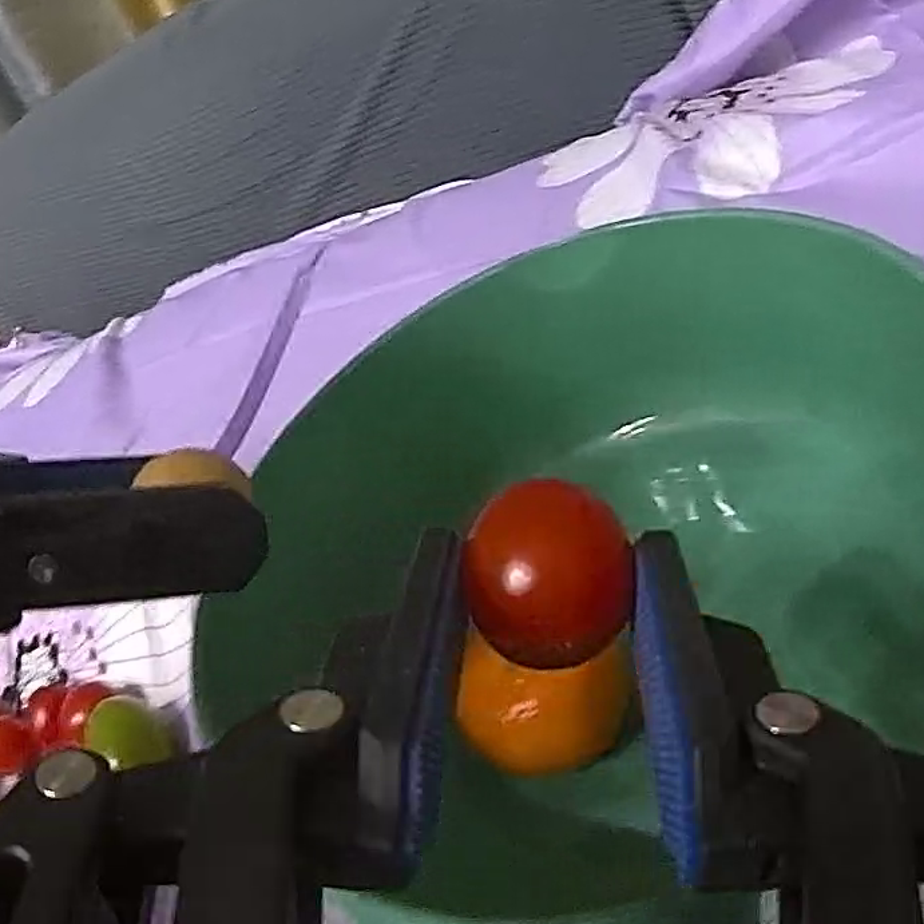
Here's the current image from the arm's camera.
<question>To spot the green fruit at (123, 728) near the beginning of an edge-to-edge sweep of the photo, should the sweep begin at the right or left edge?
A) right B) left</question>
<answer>B</answer>
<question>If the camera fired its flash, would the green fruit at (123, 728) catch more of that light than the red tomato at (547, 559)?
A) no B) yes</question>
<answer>A</answer>
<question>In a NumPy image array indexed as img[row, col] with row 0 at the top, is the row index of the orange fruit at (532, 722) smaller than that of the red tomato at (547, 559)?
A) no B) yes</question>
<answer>A</answer>
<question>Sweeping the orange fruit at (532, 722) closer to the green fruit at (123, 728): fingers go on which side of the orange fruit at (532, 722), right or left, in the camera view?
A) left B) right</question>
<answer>B</answer>
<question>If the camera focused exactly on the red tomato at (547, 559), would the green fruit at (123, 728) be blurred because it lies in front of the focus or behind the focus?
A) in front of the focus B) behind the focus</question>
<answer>B</answer>
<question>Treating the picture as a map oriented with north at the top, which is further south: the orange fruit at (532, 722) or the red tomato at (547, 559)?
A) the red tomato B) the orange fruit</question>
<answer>B</answer>
